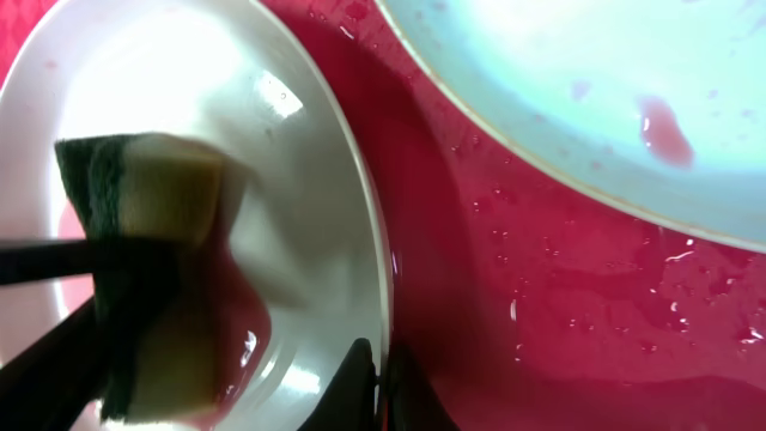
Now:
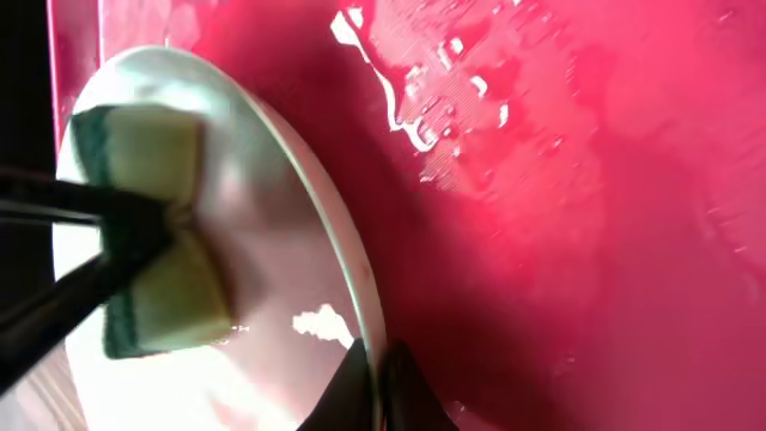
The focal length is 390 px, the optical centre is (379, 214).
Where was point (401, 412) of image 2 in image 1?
on the gripper
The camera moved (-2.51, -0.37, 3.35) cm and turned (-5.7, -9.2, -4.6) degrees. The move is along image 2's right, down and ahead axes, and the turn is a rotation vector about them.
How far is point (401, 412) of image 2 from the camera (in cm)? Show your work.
Match in image 1: it moves with the camera, so can't triangulate
Depth by eye ≈ 6.0 cm
